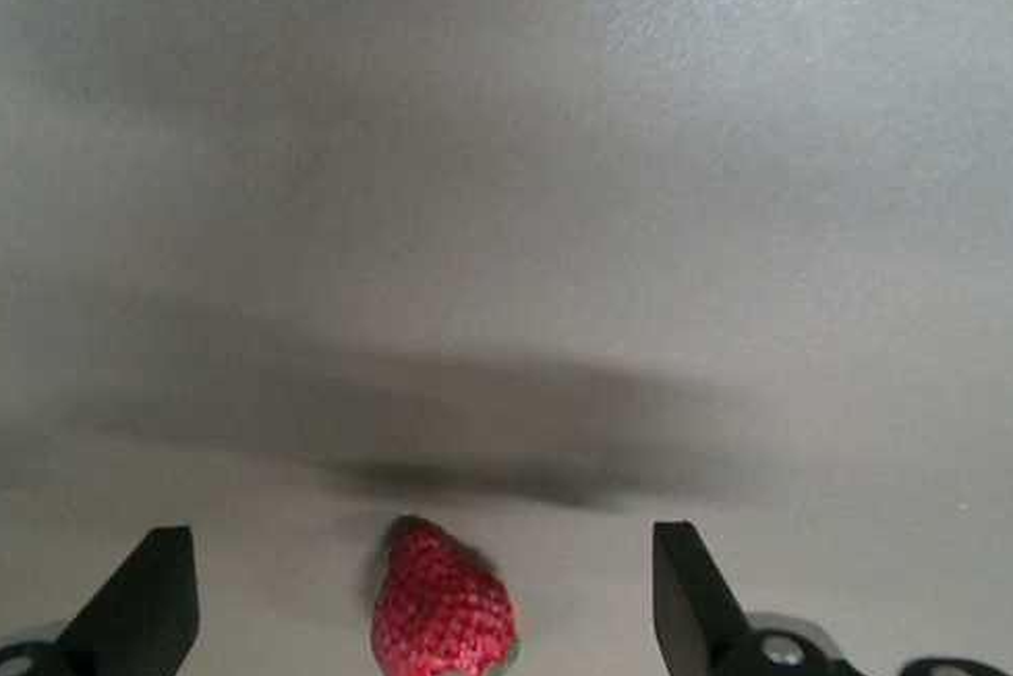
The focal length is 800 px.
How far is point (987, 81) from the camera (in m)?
0.150
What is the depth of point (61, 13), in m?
0.143
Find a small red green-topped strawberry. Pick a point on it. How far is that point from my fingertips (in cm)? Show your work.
Where the fingertips would meet: at (426, 548), depth ~ 16.4 cm
Small red green-topped strawberry: at (444, 616), depth ~ 16.8 cm
Forward = object depth - fingertip depth = 16.8 - 16.4 = 0.4 cm
Right of the fingertips ~ 0.3 cm
Down from the fingertips ~ 1.6 cm
Straight-line distance = sqrt(forward**2 + right**2 + down**2) = sqrt(0.4**2 + 0.3**2 + 1.6**2) = 1.7 cm
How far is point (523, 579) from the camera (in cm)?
18.8
